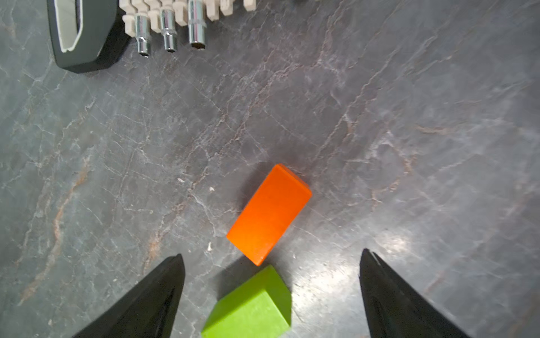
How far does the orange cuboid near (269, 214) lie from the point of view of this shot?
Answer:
0.129 m
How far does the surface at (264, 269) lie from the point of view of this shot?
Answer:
0.157 m
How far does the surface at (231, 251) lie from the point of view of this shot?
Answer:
0.165 m
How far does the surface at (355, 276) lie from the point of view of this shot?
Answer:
0.148 m
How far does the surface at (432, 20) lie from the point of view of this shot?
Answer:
0.136 m
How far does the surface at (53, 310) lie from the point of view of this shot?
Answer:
0.200 m
